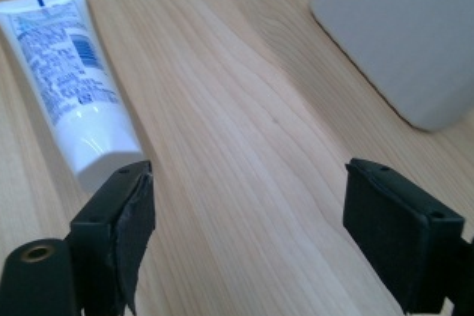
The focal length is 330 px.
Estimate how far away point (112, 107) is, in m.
0.178
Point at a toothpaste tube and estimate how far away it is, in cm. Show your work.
Pixel: (69, 80)
Edges: (37, 100), (107, 64)
Size in pixels = √((107 - 37)² + (100 - 64)²) = 79 px
Real size ≈ 4.4 cm
Depth = focal length × real size / size in pixels = 330 × 4.4 / 79 = 18.4 cm
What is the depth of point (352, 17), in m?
0.227
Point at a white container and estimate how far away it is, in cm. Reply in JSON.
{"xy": [447, 41], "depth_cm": 17.8}
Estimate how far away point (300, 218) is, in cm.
18.9
